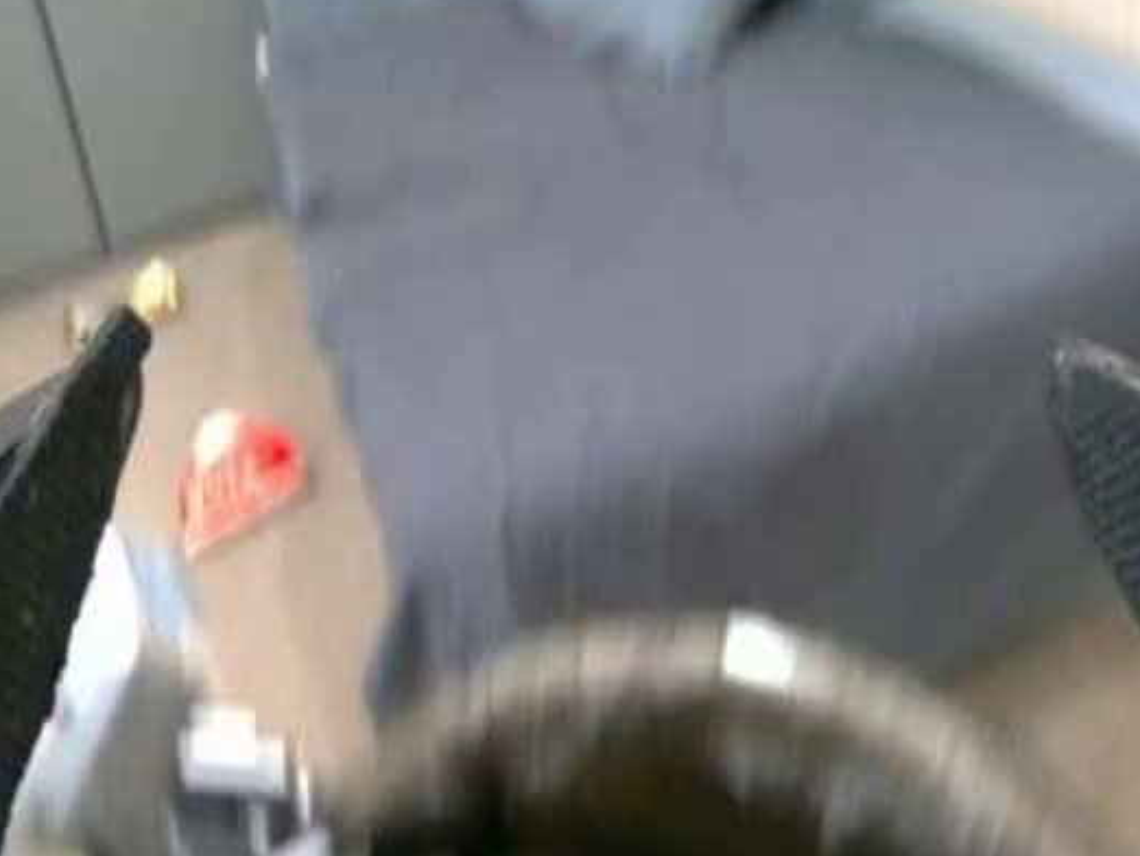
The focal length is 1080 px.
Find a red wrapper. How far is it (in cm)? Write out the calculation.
Location: (239, 472)
Opposite edges: (176, 500), (297, 439)
Size in the image = sqrt((297 - 176)**2 + (500 - 439)**2) = 136 px
Real size ~ 16.6 cm
Distance from the camera = focal length * real size / size in the image = 1080 * 16.6 / 136 = 131.8 cm
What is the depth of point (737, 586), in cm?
75.1
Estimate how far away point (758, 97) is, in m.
1.117
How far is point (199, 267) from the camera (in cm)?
193.0
